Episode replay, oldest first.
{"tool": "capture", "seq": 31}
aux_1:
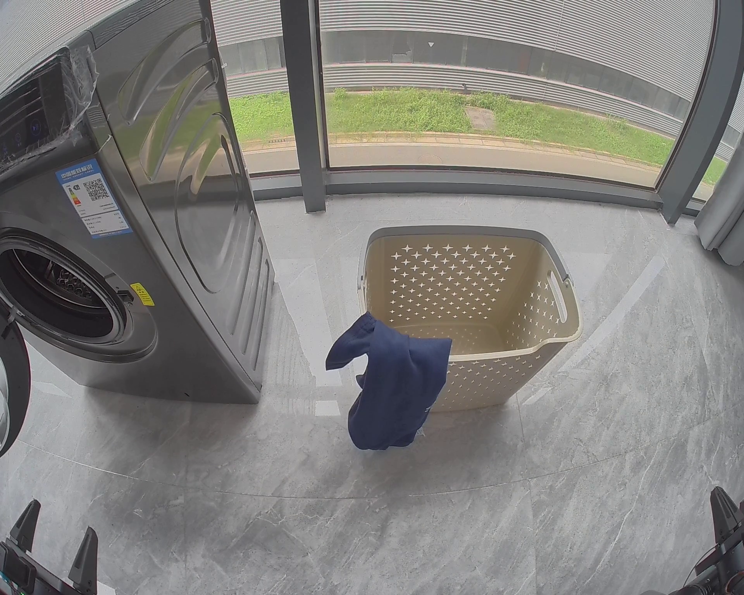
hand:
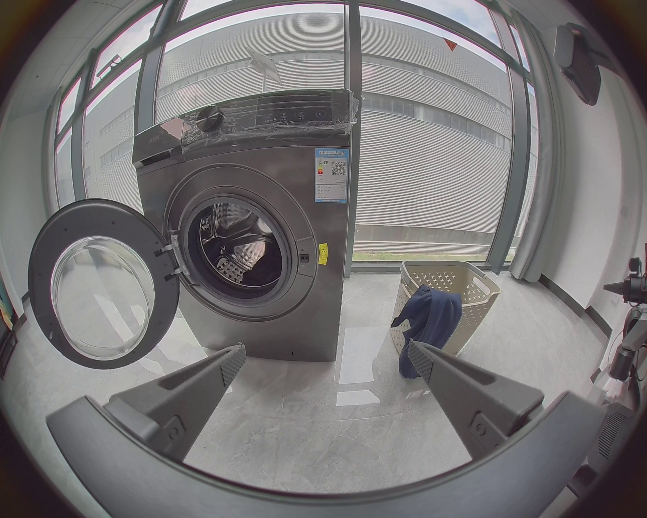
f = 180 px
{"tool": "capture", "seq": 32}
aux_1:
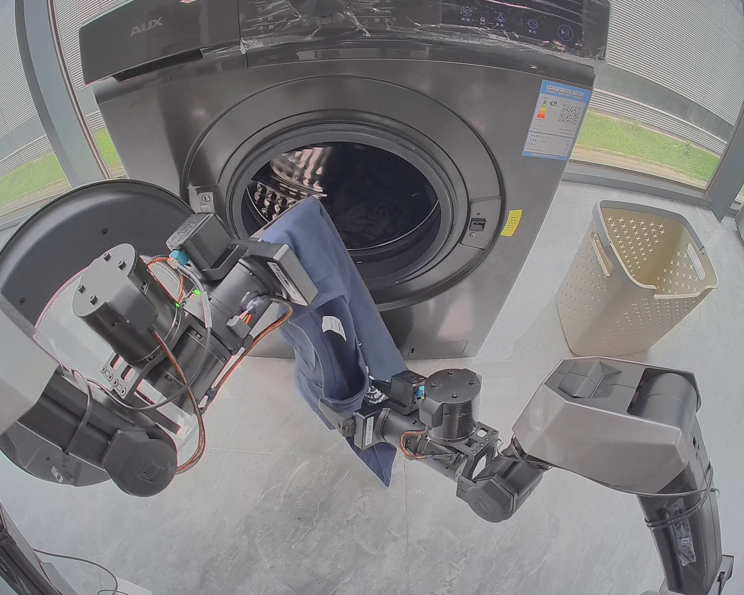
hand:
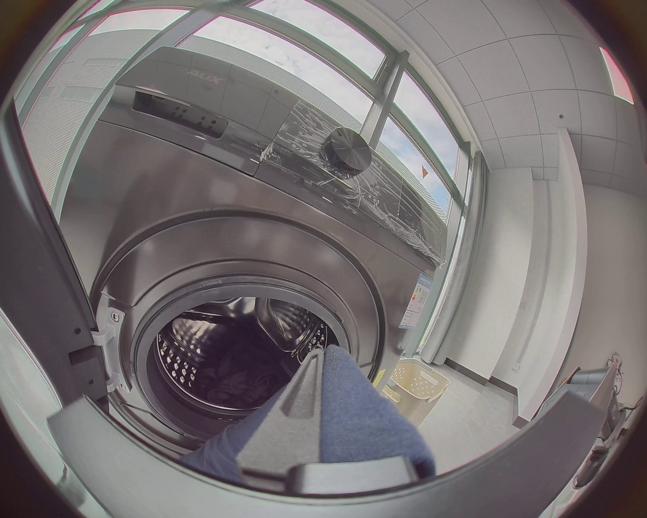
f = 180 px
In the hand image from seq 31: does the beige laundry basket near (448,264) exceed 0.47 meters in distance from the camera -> yes
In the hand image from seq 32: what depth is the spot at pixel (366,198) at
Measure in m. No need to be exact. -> Close to 0.21 meters.
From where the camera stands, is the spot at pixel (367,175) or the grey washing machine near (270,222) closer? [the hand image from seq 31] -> The closer one is the grey washing machine near (270,222).
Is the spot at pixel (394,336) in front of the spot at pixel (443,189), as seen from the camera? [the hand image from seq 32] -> yes
